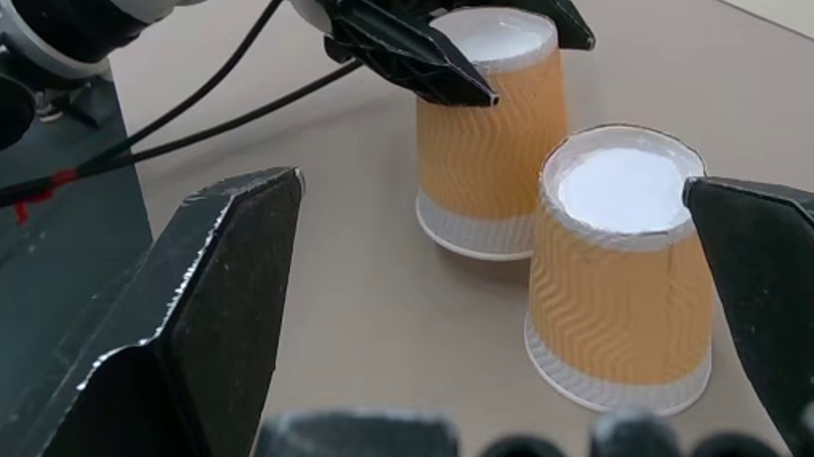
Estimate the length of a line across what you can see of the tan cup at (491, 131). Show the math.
Physical span ≈ 10.6 cm
Opposite edges: (491, 8), (491, 258)
Span in the image = 258 - 8 = 250 px
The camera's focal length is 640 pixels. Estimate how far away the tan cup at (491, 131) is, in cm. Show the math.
Depth = focal length * physical span / span in the image = 640 * 10.6 / 250 = 27.1 cm
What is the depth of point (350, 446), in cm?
4.7
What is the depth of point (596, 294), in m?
0.20
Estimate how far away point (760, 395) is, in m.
0.08
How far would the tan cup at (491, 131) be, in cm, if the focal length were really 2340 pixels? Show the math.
Depth = focal length * physical span / span in the image = 2340 * 10.6 / 250 = 99.2 cm
